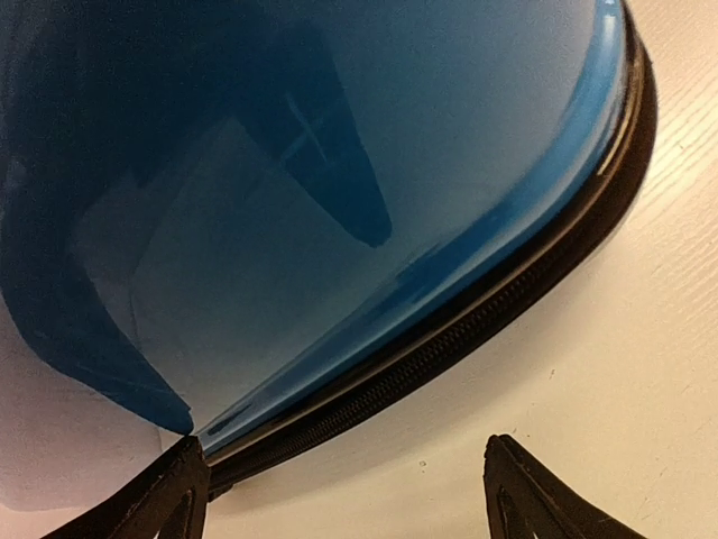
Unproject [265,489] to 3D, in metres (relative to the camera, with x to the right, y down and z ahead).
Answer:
(-0.077, 0.210, 0.306)

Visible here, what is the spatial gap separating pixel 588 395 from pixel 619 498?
0.210ft

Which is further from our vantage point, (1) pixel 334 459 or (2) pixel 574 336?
(1) pixel 334 459

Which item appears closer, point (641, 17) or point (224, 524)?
point (641, 17)

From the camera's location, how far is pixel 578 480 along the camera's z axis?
15.7 centimetres

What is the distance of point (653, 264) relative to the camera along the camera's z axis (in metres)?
0.148

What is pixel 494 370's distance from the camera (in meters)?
0.197

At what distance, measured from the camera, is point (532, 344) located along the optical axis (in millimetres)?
185

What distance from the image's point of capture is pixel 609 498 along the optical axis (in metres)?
0.143

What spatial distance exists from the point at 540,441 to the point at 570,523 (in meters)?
0.148

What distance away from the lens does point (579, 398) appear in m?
0.165

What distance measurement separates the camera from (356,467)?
0.811 feet

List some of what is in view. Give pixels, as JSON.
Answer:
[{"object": "luggage", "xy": [281, 191]}, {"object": "zipper band", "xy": [471, 326]}]

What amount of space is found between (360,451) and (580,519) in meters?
0.216

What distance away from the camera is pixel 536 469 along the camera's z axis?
0.070 metres

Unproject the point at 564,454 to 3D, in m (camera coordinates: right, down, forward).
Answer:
(0.116, 0.103, 0.164)

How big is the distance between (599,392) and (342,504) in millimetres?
201

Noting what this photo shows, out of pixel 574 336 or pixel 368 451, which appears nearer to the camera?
pixel 574 336
